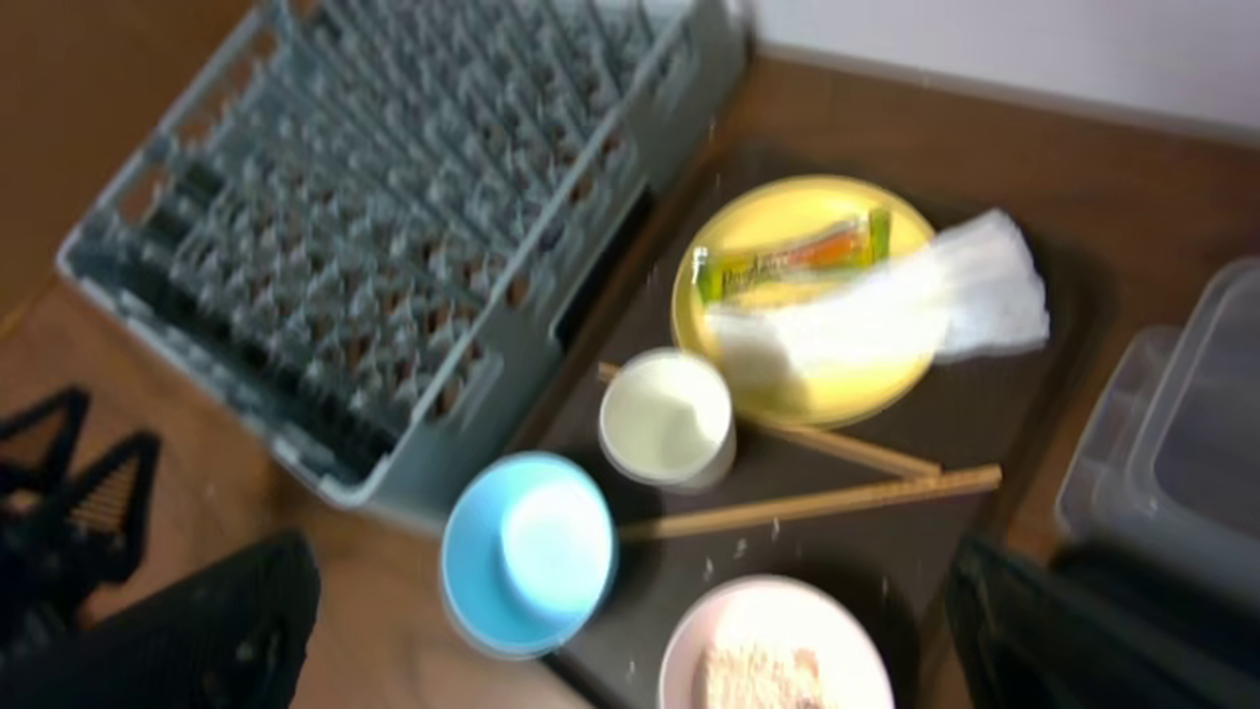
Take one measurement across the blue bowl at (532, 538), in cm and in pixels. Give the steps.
Physical size ≈ 12.4 cm
Opposite edges: (528, 453), (528, 656)
Size in pixels = 656 - 453 = 203 px
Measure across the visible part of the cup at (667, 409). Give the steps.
Physical size ≈ 8.1 cm
Opposite edges: (667, 349), (667, 487)
Size in pixels = 487 - 349 = 138 px
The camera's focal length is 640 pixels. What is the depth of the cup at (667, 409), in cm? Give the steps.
Depth = focal length · physical size / size in pixels = 640 · 8.1 / 138 = 37.6 cm
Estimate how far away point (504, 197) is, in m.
0.57
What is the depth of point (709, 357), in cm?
45.7
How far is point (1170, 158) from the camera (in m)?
0.41
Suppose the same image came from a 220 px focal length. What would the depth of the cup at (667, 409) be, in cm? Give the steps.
Depth = focal length · physical size / size in pixels = 220 · 8.1 / 138 = 12.9 cm
